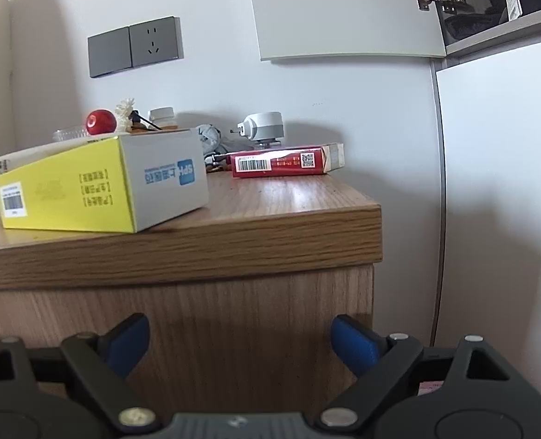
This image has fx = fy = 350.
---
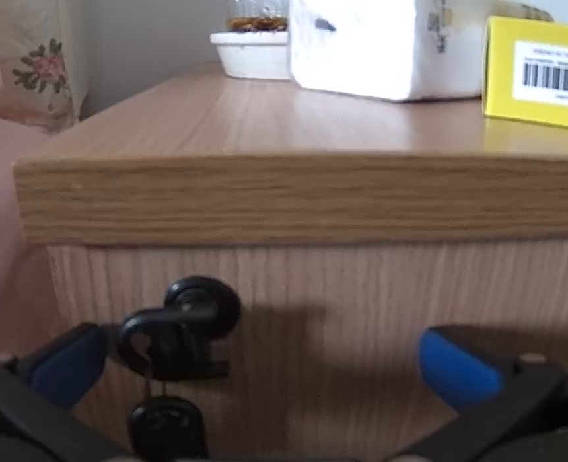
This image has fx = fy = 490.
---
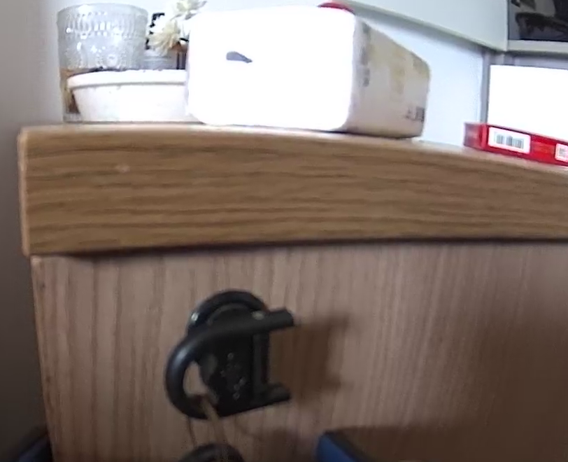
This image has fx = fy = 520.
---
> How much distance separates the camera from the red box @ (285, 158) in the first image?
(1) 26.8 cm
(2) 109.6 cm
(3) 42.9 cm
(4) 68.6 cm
1
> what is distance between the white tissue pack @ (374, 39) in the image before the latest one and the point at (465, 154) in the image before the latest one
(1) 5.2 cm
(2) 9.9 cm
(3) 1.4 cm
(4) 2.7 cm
2
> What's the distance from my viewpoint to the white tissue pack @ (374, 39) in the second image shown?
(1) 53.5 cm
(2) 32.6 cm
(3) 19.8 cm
3
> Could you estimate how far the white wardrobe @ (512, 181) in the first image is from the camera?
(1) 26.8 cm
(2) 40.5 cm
2
